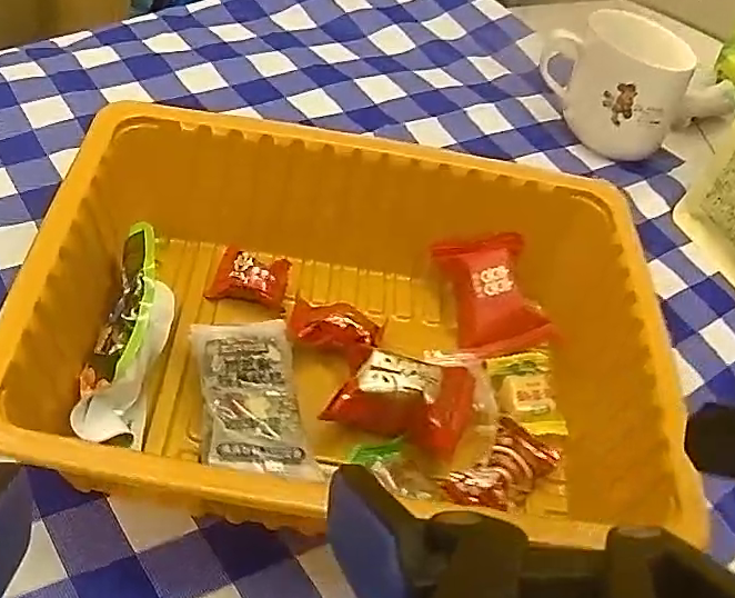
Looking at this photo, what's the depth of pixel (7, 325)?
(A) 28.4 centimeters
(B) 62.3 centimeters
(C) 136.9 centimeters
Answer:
A
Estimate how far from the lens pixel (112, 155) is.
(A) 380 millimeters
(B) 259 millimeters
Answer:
A
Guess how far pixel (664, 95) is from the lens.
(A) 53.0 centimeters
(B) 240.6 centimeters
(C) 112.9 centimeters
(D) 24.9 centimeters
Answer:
A
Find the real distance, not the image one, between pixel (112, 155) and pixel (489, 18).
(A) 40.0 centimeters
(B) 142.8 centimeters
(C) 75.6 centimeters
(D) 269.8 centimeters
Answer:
A
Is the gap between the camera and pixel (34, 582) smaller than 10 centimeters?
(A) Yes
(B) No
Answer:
B
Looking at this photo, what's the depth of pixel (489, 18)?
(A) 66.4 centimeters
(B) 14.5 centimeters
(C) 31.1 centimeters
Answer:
A
